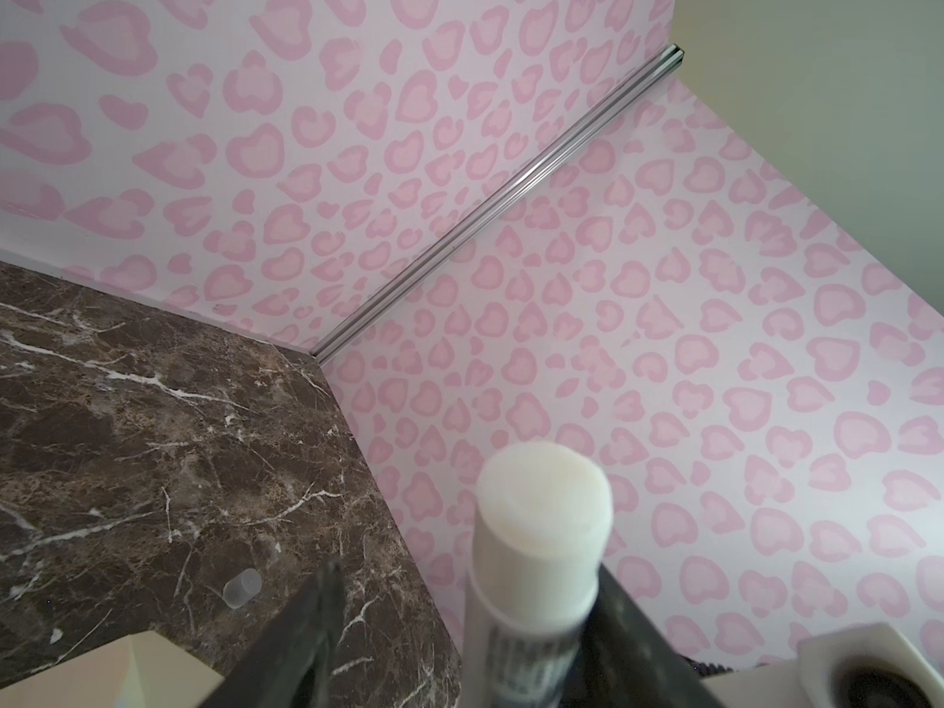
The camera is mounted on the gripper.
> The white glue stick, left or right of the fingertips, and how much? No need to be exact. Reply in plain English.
The lateral shift required before the jaws line up with the white glue stick is 12 mm to the right.
